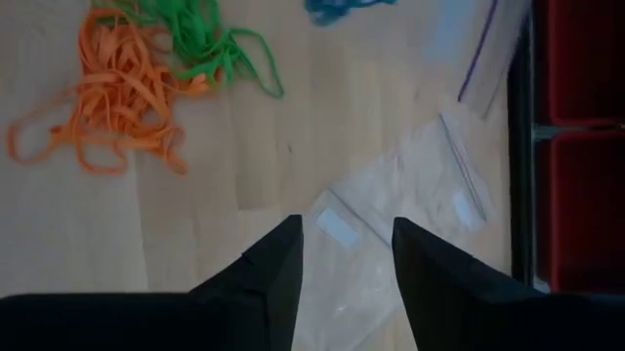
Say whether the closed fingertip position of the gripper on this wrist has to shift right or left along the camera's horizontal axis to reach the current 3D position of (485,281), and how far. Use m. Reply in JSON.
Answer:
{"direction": "right", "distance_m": 0.023}

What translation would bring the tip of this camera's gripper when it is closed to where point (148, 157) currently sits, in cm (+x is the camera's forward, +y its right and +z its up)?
(17.2, -16.0, 3.5)

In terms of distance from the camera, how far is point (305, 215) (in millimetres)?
338

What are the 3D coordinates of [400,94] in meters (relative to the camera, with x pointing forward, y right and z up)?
(0.382, 0.102, 0.099)

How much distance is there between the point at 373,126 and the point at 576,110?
1.028 metres

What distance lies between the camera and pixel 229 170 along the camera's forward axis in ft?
1.010

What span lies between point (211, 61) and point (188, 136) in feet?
0.237

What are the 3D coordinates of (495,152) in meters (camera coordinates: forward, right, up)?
(0.443, 0.252, 0.033)

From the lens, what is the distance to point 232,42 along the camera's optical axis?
30.0cm

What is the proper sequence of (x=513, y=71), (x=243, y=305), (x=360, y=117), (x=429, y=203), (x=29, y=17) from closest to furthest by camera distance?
(x=243, y=305), (x=29, y=17), (x=360, y=117), (x=429, y=203), (x=513, y=71)

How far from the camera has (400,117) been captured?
38.2cm

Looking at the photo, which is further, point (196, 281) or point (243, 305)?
point (196, 281)

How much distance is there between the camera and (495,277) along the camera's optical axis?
6.4 centimetres

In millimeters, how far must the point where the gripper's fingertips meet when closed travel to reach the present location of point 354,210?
254

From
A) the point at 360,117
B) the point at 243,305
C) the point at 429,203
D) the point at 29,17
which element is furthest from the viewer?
the point at 429,203

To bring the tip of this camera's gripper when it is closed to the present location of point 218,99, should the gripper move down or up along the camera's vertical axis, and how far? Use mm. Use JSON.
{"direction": "up", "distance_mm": 92}

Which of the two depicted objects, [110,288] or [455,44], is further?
[455,44]

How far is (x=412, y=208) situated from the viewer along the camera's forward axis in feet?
1.280

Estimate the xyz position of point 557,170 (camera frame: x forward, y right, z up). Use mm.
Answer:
(1085, 834, 20)

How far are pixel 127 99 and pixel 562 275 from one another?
1425 millimetres

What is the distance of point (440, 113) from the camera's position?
1.329ft

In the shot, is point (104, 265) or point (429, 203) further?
point (429, 203)

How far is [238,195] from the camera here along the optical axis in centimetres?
31.2

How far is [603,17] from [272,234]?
1326 millimetres

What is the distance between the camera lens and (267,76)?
32.1 cm

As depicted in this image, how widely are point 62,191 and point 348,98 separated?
0.282m

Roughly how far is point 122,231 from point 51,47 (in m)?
0.161
